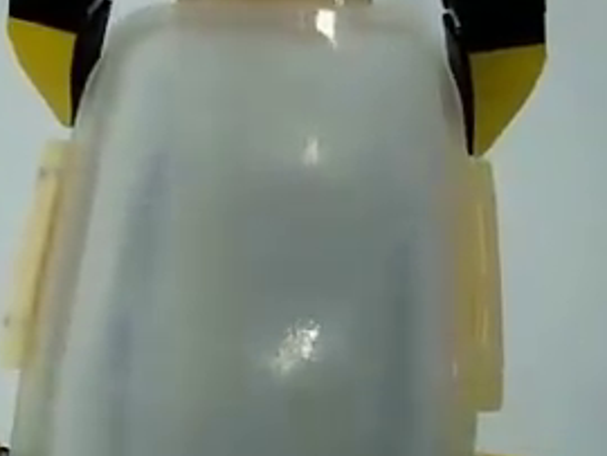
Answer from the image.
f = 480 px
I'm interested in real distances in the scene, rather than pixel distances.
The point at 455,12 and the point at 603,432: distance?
17.4 centimetres

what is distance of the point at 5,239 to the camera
18.2 centimetres

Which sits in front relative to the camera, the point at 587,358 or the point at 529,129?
the point at 587,358

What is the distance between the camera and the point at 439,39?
22.0 centimetres

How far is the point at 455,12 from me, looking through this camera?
9.6 centimetres

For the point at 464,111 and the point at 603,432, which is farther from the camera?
the point at 603,432

